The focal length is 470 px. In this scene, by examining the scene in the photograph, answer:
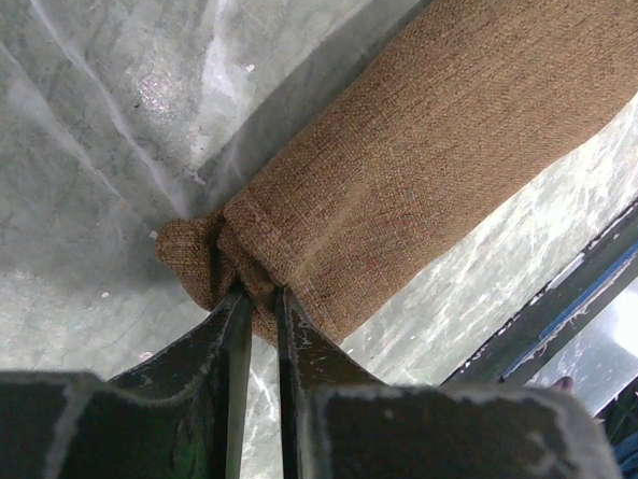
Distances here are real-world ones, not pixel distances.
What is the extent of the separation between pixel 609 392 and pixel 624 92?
64.9 centimetres

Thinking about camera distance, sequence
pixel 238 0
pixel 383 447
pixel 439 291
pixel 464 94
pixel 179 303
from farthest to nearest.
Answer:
pixel 439 291, pixel 179 303, pixel 464 94, pixel 238 0, pixel 383 447

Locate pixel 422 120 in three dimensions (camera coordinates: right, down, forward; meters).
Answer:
(0.027, -0.031, 0.123)

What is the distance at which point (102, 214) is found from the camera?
0.116m

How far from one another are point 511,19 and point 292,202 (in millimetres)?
74

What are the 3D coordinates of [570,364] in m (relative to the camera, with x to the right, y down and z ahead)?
(0.237, 0.118, 0.456)

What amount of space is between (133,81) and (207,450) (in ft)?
0.264

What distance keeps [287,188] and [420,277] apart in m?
0.120

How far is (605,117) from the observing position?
0.538 feet

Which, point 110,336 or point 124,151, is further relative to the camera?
point 110,336

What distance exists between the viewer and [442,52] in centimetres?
12.0

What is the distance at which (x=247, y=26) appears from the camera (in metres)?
0.111

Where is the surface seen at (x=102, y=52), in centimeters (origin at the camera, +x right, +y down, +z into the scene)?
(-4.6, -4.0, 9.6)

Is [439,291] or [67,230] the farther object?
[439,291]

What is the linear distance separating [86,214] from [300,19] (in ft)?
0.241

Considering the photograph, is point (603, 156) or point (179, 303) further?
point (603, 156)

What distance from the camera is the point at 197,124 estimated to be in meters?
0.117

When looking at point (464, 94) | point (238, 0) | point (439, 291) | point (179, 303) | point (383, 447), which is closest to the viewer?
point (383, 447)

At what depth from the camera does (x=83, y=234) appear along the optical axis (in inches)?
4.55

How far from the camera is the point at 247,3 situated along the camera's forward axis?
10.8cm

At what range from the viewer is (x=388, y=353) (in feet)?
0.811

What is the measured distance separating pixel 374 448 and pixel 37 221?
0.106 metres

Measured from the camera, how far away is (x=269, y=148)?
13.4 cm
